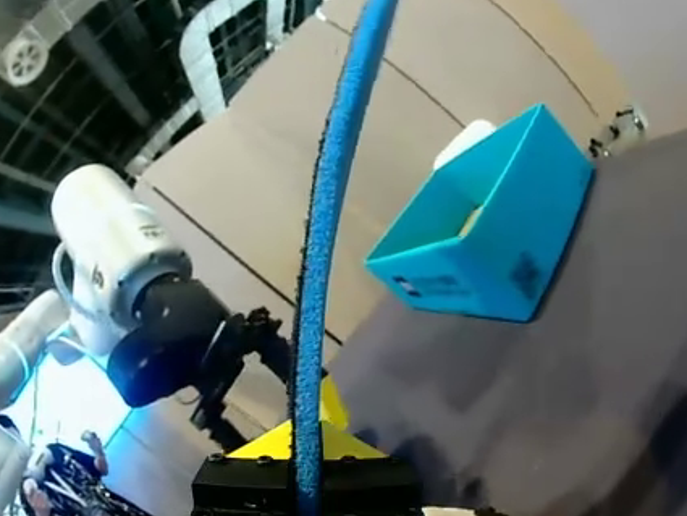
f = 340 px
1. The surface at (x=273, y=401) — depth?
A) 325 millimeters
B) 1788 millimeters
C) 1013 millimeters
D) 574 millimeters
B)
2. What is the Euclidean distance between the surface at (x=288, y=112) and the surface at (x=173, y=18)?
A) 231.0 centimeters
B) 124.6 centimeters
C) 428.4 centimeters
C)
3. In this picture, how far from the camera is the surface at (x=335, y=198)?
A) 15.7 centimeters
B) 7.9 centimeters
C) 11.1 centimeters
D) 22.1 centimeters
B)
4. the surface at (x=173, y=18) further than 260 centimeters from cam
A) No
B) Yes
B)
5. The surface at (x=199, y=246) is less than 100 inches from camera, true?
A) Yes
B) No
A)
